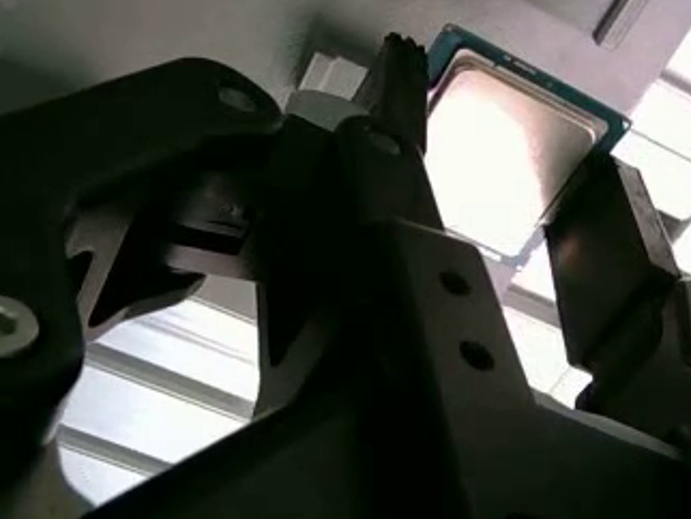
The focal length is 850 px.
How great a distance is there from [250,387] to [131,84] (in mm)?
181

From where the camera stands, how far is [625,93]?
7.81 inches

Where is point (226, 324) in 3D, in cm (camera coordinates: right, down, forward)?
(-3.5, 1.9, 26.3)

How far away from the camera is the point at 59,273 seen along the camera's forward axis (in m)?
0.079

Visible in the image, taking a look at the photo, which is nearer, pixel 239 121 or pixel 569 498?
pixel 569 498

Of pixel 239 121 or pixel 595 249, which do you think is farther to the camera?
pixel 595 249

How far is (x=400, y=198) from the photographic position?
0.346 ft

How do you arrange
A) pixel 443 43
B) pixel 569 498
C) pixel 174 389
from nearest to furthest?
pixel 569 498 → pixel 443 43 → pixel 174 389

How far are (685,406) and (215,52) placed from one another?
0.467ft

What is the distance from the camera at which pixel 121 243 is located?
0.104 metres

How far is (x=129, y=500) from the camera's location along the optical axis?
0.068 m

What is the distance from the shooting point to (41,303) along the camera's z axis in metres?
0.076

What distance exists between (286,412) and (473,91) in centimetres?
8.2

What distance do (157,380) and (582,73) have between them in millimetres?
165

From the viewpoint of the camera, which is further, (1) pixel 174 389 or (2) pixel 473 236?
(1) pixel 174 389

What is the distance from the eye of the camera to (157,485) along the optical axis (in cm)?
6.9

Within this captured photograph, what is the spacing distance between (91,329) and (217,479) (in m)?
0.041

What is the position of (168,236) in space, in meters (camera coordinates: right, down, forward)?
(-0.022, -0.003, 0.112)

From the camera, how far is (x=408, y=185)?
0.109 m

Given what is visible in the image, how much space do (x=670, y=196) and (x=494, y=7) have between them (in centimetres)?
7.5

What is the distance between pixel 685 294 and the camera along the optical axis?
0.391ft

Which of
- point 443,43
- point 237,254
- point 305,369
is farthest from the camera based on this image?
point 443,43

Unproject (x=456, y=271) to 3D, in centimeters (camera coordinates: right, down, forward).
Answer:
(1.2, 0.1, 9.3)
